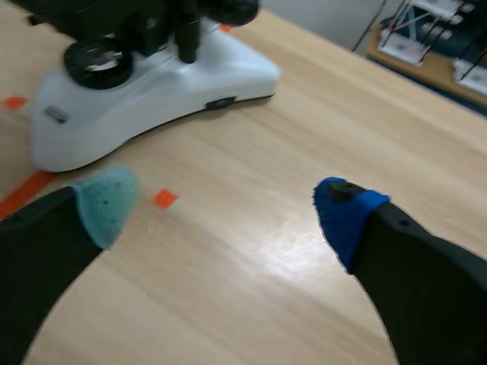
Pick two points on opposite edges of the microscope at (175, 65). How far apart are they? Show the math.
Actual span ≈ 24.6 cm
Edge pixels: (42, 85), (259, 54)
Apparent span = √((259 - 42)² + (85 - 54)²) = 219 px
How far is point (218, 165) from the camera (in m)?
0.346
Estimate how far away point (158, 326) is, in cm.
25.4
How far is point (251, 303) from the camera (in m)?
0.277
